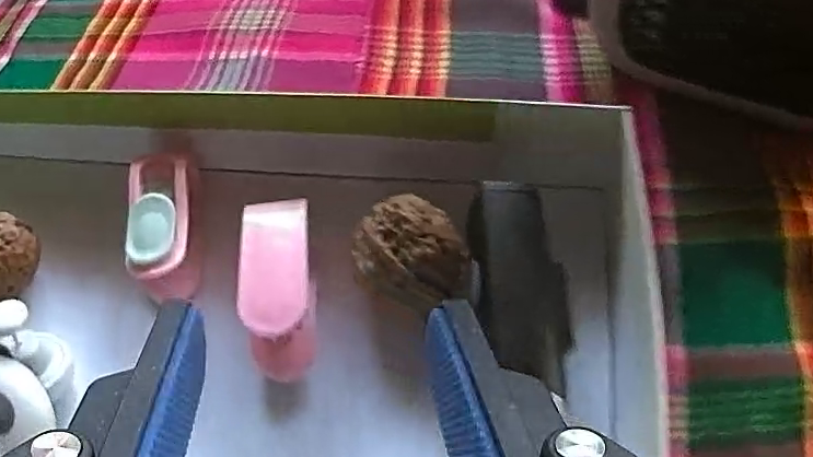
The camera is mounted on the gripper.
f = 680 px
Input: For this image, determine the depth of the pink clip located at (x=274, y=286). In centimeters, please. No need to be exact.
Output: The camera sees the pink clip located at (x=274, y=286) at a depth of 16 centimeters.
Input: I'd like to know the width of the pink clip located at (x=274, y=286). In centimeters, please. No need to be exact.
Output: The true width of the pink clip located at (x=274, y=286) is 2 centimeters.
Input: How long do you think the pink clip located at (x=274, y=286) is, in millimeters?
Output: The overall length of the pink clip located at (x=274, y=286) works out to 47 millimeters.
